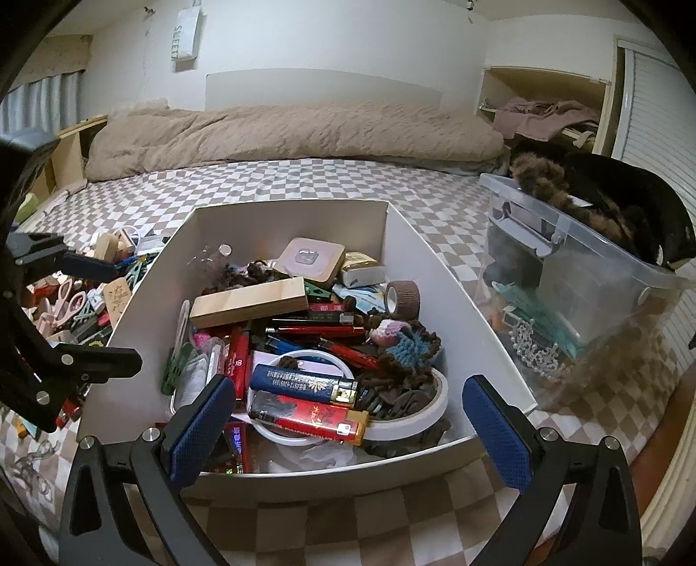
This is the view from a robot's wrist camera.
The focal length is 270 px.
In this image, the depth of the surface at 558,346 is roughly 0.208 m.
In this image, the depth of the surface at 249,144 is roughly 0.823 m.
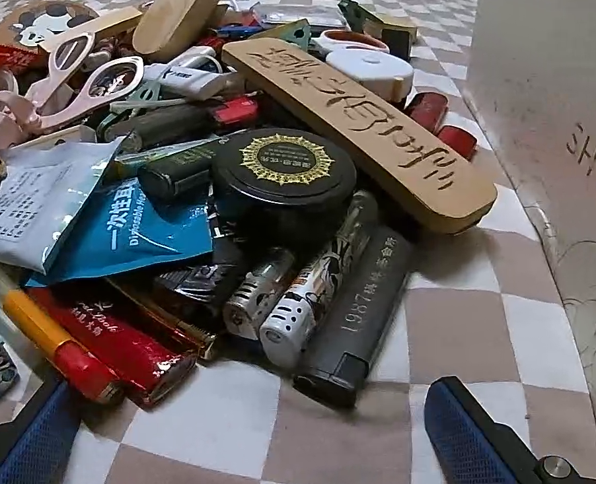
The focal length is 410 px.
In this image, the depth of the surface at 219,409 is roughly 0.106 m.
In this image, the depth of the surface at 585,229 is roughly 0.128 m.
